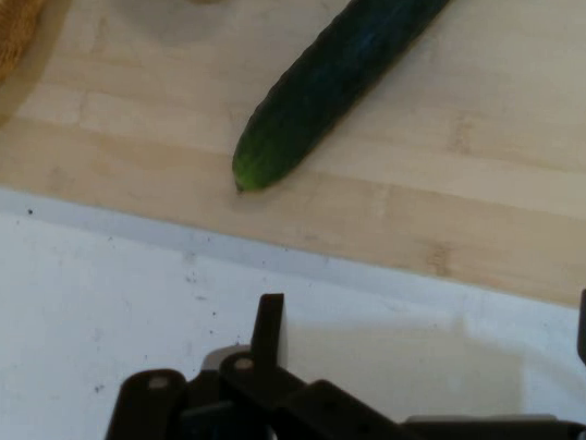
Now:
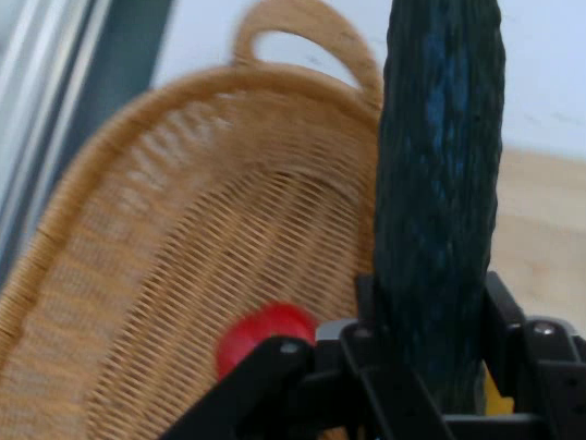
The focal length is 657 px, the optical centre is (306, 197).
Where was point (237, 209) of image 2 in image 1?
out of view
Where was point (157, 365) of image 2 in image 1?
out of view
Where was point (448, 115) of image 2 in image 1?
out of view
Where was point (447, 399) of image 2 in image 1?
out of view
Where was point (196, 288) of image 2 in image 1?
out of view
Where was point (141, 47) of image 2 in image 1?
out of view
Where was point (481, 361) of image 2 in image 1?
out of view
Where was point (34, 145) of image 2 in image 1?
out of view
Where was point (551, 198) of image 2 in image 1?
out of view
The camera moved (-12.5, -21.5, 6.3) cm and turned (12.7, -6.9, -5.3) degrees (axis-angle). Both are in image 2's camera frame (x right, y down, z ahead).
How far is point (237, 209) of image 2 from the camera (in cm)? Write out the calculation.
Same point in image 1: out of view, so can't triangulate
Depth by eye ≈ 46.5 cm
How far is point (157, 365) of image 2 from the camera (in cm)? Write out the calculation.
Same point in image 1: out of view, so can't triangulate
Depth by eye ≈ 44.9 cm
